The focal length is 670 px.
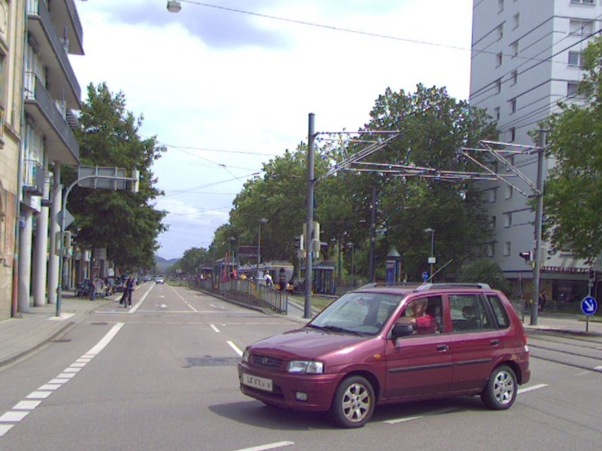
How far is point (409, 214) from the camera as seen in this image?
224 feet

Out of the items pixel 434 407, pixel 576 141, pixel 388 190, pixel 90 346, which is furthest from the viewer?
pixel 388 190

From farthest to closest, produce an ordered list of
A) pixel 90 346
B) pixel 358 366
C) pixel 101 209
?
pixel 101 209, pixel 90 346, pixel 358 366

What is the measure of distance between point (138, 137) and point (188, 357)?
34.0 metres

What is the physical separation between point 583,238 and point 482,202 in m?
20.2

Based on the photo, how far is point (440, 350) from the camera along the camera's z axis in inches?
308

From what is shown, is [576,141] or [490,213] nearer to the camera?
[576,141]

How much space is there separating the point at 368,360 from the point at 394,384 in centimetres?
50

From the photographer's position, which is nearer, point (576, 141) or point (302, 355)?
point (302, 355)

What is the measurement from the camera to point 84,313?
24.0 meters

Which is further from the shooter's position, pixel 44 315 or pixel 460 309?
pixel 44 315

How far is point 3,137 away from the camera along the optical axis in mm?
19702

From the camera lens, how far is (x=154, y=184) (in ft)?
146

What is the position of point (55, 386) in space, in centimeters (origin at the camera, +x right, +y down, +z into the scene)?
(-332, 209, 868)

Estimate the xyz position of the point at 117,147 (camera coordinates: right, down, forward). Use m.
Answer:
(-11.42, -4.66, 41.24)

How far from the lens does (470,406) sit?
8308 mm

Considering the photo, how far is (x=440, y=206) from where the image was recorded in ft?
224

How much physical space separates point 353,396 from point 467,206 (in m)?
73.2

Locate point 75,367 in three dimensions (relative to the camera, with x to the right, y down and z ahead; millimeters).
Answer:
(-3796, 2286, 10846)

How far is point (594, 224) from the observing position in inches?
2164

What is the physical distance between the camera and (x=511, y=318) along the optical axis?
28.7ft

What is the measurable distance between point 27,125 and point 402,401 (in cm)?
2071

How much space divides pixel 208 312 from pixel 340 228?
1850 inches
